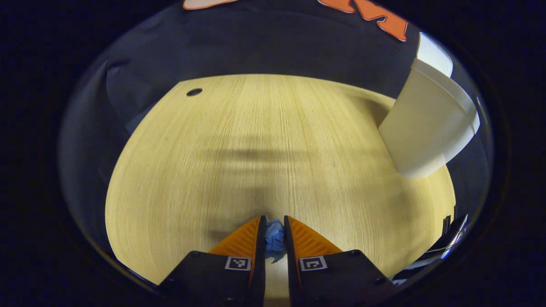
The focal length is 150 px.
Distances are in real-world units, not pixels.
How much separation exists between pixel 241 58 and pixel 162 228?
447mm

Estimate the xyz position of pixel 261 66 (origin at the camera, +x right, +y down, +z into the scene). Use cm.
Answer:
(-3.4, -27.7, 33.5)

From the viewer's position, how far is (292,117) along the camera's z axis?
261 mm

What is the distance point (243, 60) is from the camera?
0.308 metres

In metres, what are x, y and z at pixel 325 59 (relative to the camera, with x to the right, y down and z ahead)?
(0.151, -0.308, 0.312)

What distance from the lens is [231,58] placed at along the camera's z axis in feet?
0.966

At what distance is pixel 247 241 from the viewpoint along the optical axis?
0.084m

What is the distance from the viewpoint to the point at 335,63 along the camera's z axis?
0.322 meters

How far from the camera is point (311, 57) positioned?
1.011ft

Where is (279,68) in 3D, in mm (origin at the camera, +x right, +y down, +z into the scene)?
(17, -274, 345)

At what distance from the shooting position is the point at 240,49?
277 millimetres

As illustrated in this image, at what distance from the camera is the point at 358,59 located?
11.36 inches

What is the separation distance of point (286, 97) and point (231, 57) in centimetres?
20.3

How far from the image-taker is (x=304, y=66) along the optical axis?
1.112ft

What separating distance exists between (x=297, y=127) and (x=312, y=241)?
0.205m
